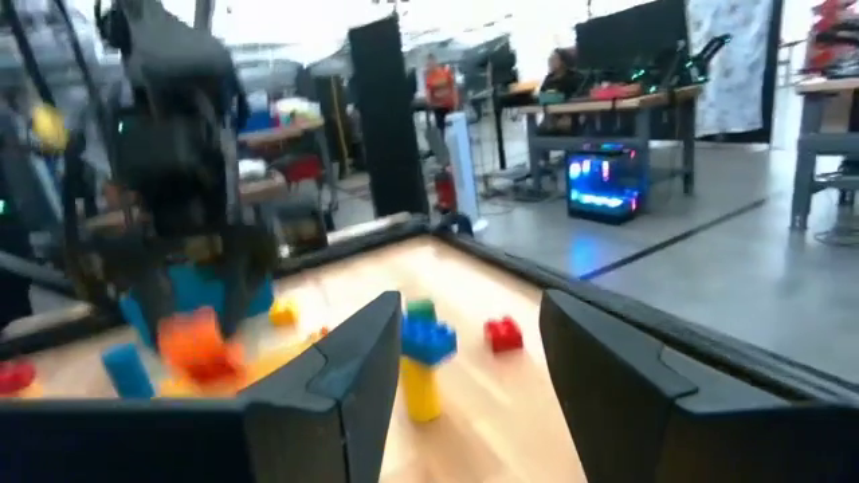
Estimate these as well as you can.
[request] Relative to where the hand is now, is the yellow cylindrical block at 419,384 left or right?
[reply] left
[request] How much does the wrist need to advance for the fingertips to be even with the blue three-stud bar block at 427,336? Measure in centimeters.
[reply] around 18.8 cm
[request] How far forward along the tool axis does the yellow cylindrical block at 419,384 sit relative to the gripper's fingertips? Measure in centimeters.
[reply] around 19.2 cm
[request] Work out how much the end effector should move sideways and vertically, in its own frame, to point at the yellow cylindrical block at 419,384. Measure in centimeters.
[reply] left 1.9 cm; down 17.4 cm
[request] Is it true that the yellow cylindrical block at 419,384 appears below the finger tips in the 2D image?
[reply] yes
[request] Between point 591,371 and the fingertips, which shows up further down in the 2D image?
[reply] point 591,371
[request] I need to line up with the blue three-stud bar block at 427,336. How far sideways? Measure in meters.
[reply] left 0.012 m
